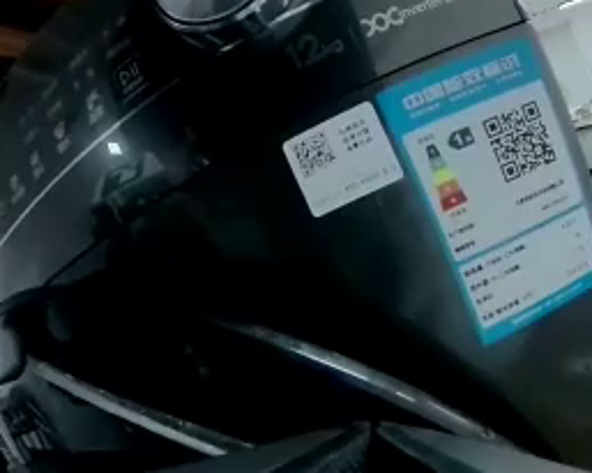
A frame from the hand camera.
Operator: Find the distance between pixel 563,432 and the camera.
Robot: About 12.4 centimetres
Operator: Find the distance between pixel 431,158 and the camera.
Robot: About 12.3 centimetres
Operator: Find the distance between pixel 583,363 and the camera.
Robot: About 11.7 centimetres
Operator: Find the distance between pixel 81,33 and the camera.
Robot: About 16.2 centimetres
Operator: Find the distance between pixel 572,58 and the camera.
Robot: About 459.9 centimetres
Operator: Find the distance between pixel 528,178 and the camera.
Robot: About 11.4 centimetres
